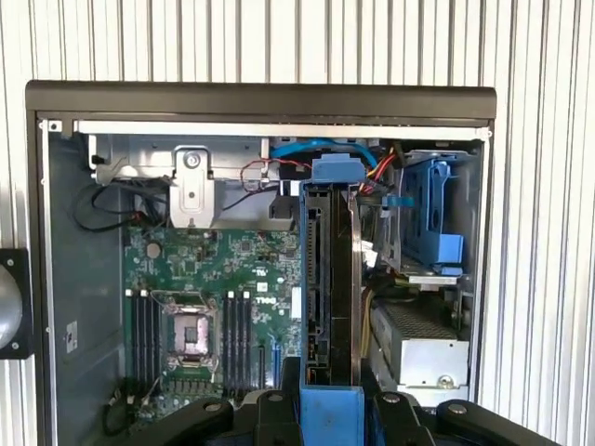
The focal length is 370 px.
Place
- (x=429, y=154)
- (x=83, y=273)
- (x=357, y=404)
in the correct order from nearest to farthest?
(x=357, y=404) → (x=429, y=154) → (x=83, y=273)

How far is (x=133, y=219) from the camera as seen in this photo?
47.4 cm

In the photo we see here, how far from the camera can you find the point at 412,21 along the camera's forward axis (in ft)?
1.58

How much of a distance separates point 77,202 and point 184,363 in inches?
9.96

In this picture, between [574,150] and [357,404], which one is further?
[574,150]

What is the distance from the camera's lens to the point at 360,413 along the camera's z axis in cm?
10.2

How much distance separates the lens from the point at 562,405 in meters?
0.52

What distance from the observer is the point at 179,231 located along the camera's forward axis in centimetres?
48.5

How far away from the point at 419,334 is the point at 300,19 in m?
0.42

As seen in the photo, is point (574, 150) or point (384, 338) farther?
point (574, 150)

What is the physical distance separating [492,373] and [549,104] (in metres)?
0.38

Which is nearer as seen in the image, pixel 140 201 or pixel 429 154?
pixel 429 154

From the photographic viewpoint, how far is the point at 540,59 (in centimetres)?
48.1

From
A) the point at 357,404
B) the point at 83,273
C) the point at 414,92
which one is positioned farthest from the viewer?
the point at 83,273

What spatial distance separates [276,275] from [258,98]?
24.2 cm

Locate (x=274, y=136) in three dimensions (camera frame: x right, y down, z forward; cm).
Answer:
(-2.0, -8.1, 32.4)

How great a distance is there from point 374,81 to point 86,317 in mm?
457

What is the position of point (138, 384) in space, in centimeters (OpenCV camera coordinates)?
(-21.7, 21.5, 49.6)

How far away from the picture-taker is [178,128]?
0.33 m

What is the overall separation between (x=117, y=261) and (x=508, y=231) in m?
0.53

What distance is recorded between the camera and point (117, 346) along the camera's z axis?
48.4cm

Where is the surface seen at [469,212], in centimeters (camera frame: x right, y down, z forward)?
(16.8, -1.5, 35.6)

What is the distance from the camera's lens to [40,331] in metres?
0.34
